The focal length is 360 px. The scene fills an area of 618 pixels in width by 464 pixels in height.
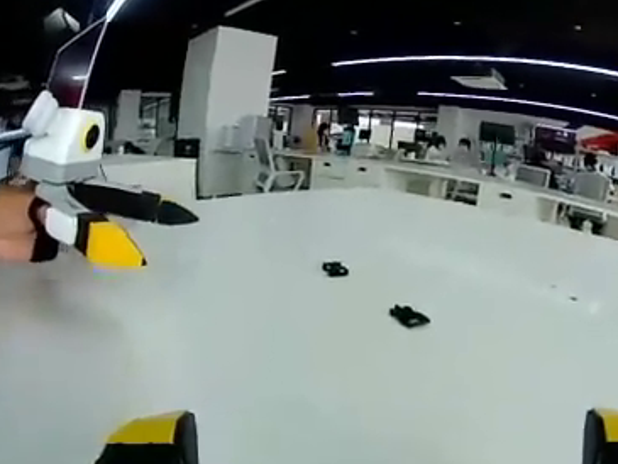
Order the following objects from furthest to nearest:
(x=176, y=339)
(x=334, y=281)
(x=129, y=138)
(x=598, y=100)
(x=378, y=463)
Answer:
1. (x=129, y=138)
2. (x=598, y=100)
3. (x=334, y=281)
4. (x=176, y=339)
5. (x=378, y=463)

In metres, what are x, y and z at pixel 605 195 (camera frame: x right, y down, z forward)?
(2.684, -0.420, 2.482)

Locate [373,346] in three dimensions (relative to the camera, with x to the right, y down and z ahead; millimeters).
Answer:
(41, 76, 228)

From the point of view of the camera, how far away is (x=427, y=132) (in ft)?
15.011

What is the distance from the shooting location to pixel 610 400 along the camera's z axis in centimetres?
14.6

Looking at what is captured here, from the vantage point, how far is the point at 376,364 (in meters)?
0.207

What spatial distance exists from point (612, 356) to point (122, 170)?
7.204 ft

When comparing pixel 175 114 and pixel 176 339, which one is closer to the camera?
pixel 176 339

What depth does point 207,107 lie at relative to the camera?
14.917 feet

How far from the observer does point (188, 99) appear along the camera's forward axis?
4916mm

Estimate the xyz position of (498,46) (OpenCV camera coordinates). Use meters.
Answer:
(2.114, -2.321, 3.471)

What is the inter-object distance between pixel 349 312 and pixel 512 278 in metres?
0.215

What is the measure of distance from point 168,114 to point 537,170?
5357 mm

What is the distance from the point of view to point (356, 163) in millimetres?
2872

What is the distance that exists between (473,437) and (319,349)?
4.45 inches

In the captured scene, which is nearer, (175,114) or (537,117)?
(537,117)

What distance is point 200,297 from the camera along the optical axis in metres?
0.296

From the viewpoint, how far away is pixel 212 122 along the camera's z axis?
15.188 ft

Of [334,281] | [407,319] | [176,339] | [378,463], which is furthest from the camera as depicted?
[334,281]

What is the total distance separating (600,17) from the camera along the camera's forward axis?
200.9 centimetres

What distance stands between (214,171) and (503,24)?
3.967 meters

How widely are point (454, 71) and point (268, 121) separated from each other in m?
2.757

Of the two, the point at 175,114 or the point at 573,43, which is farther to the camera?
the point at 175,114
